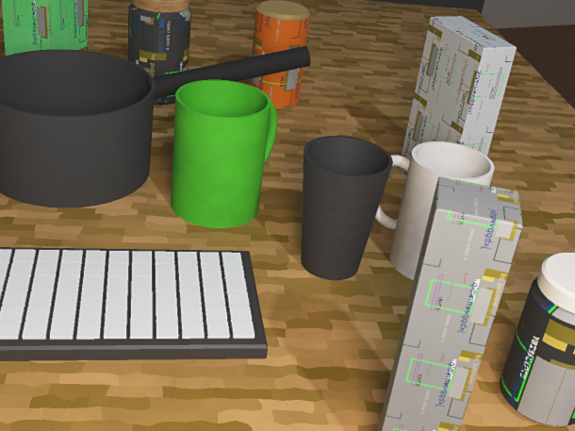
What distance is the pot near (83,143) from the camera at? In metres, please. 0.732
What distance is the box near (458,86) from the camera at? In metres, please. 0.798
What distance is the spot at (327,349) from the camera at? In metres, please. 0.630
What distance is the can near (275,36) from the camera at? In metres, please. 0.966
